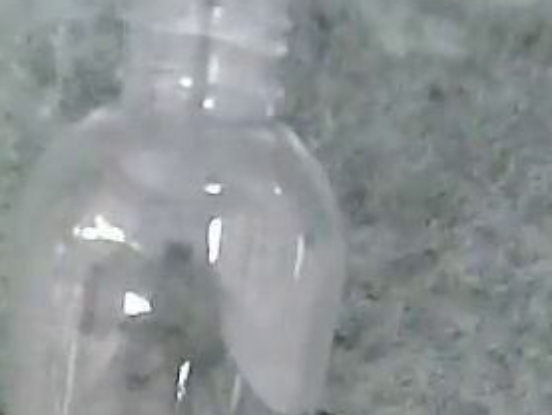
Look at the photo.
The uncapped bottle @ (168, 308) and the surface at (529, 394): which of them is farther from the lens?
The surface at (529, 394)
What's the z-distance of the surface at (220, 254) from the camera?
12.4 centimetres
Please tell me the depth of the surface at (383, 180) as seen from the camera.
13.7 centimetres
Camera distance of the surface at (445, 110)?
13.6 centimetres
